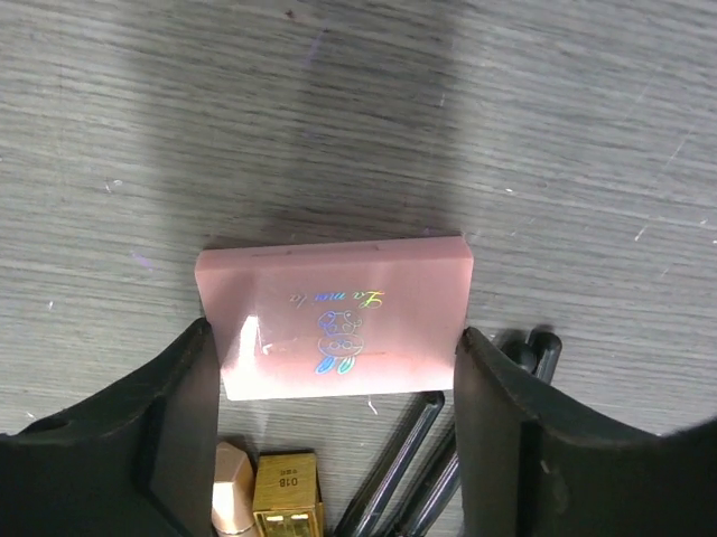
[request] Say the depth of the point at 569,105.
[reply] roughly 12cm
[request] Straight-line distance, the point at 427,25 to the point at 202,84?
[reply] roughly 5cm
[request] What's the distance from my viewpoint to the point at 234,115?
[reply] roughly 11cm
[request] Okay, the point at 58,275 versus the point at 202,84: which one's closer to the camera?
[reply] the point at 202,84
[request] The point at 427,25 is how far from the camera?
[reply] roughly 10cm
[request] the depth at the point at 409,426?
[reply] roughly 7cm
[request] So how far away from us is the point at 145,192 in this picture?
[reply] roughly 12cm
